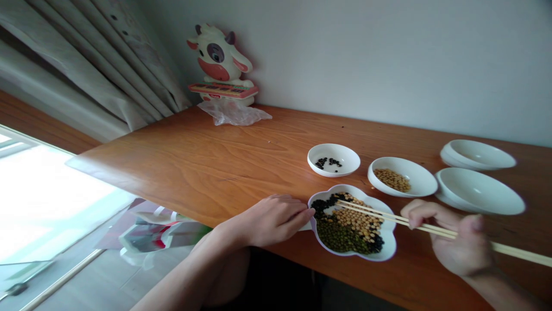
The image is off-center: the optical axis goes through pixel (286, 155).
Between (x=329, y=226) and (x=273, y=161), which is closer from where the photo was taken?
(x=329, y=226)

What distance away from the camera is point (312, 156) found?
33.1 centimetres

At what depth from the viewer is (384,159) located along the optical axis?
30.1cm

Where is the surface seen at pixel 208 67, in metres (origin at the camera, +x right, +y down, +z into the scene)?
(-0.289, -0.433, 0.494)

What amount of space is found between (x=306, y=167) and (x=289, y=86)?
440 mm

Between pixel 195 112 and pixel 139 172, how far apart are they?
38.7 cm

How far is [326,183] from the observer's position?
31.7 cm

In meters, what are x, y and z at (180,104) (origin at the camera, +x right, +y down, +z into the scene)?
(-0.448, -0.289, 0.565)

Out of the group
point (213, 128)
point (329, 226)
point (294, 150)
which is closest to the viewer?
point (329, 226)

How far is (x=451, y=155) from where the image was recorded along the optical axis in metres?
0.333

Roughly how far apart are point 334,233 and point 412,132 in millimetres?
512

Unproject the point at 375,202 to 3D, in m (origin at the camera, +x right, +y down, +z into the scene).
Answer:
(0.165, 0.113, 0.249)

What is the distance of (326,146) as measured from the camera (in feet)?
1.121

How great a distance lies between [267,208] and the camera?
0.681 feet

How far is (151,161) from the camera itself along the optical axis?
0.365m

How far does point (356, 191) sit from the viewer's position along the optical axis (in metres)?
0.269

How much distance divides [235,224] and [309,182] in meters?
0.187

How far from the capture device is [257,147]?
0.409 meters

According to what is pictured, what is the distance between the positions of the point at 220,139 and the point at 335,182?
1.280ft

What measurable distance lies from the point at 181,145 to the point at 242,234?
1.309ft

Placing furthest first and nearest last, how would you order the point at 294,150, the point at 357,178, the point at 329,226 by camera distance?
the point at 294,150, the point at 357,178, the point at 329,226

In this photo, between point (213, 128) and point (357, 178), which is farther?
point (213, 128)
